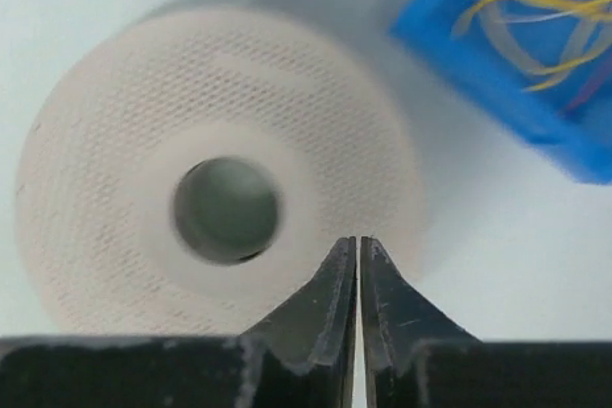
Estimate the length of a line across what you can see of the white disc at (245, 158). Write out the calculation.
Real span ≈ 19.3 cm
Edges: (17, 234), (394, 109)
Span in pixels = √((394 - 17)² + (234 - 109)²) = 397 px
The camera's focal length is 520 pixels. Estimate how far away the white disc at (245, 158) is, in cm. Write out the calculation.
Distance = focal length · real span / span in pixels = 520 · 19.3 / 397 = 25.3 cm
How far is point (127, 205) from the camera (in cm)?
25.0
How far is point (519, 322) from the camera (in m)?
0.350
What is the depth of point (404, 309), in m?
0.091
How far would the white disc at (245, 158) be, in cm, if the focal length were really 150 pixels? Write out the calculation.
Distance = focal length · real span / span in pixels = 150 · 19.3 / 397 = 7.3 cm
